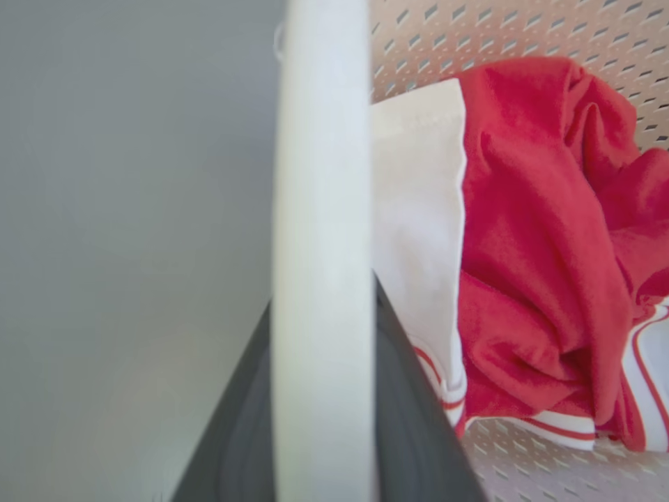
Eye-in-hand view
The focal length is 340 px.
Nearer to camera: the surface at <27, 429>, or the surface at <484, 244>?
surface at <484, 244>
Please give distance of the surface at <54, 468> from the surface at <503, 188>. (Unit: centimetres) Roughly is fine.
25
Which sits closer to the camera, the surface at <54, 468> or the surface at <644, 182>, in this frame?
surface at <644, 182>
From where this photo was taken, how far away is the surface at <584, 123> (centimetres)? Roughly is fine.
14
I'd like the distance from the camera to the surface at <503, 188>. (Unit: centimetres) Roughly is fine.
11
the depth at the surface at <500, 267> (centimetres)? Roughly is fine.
11
